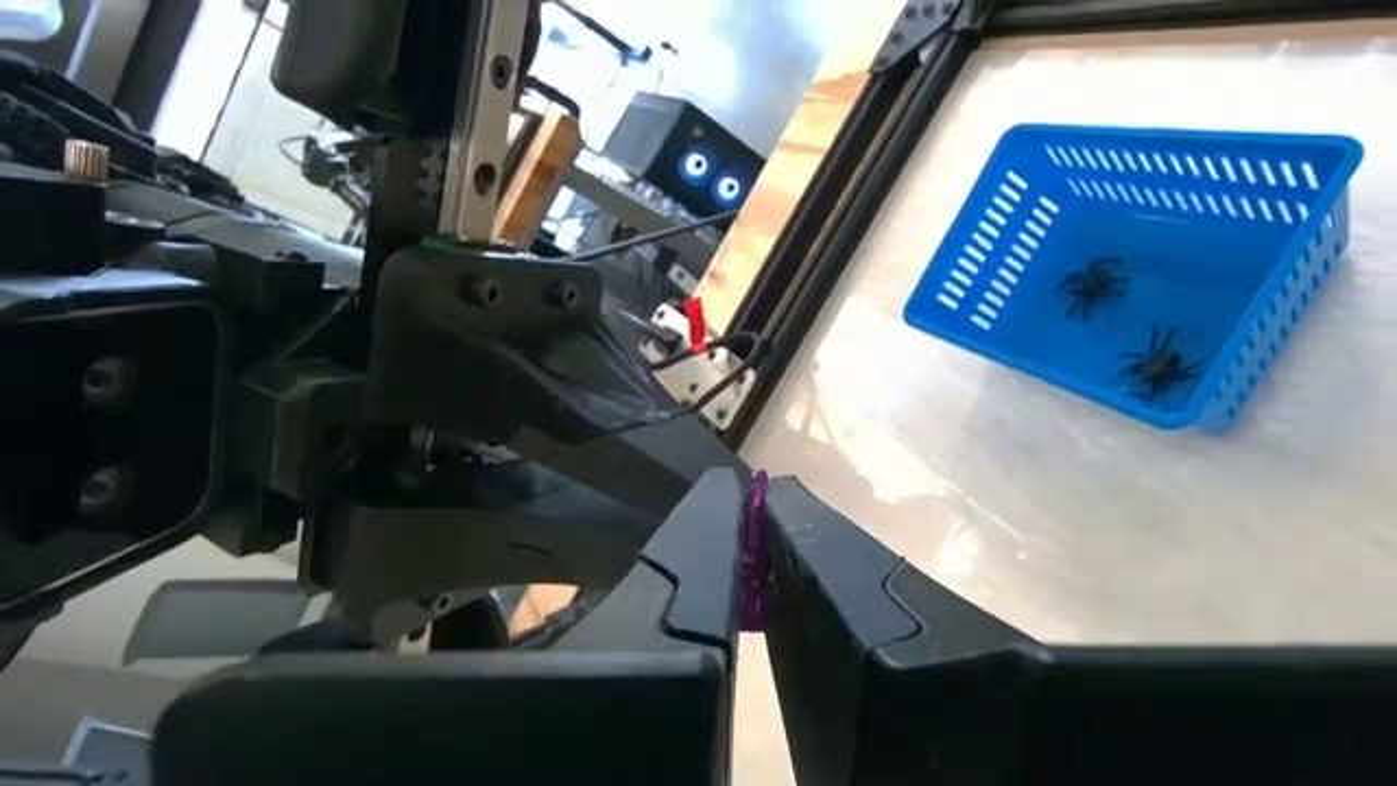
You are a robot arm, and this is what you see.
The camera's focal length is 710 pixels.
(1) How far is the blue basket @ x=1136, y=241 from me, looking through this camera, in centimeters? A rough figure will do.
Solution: 34 cm
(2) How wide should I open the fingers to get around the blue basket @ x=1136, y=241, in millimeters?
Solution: 149 mm
